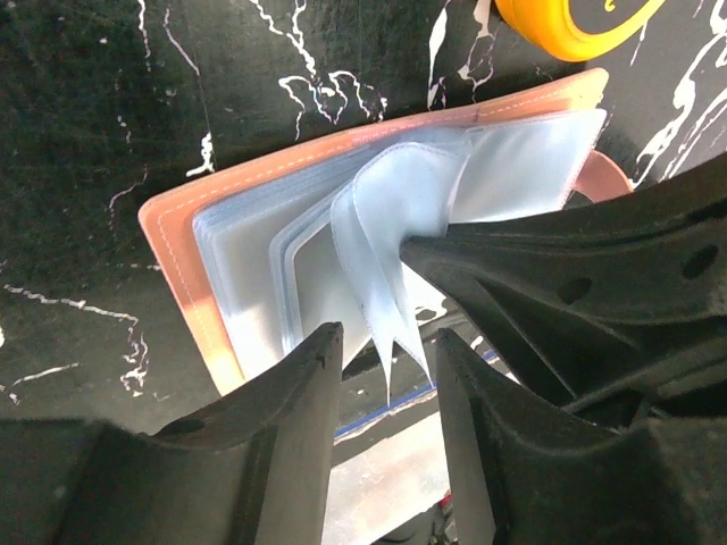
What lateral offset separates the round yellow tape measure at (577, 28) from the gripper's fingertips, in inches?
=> Right: 1.9 inches.
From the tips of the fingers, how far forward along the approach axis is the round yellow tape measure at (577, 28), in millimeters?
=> 47 millimeters.
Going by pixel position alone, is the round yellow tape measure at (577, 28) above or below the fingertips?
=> Above.
